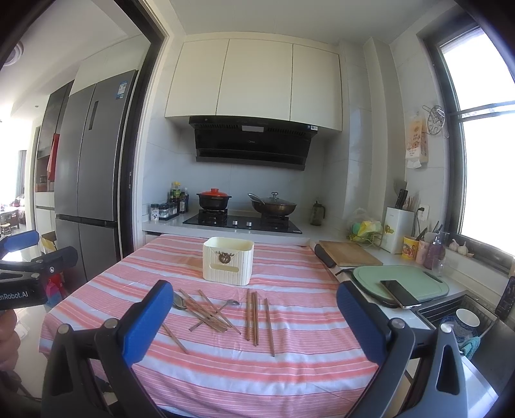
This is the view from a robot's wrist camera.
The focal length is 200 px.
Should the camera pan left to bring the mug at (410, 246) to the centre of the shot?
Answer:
no
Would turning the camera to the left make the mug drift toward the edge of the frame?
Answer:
yes
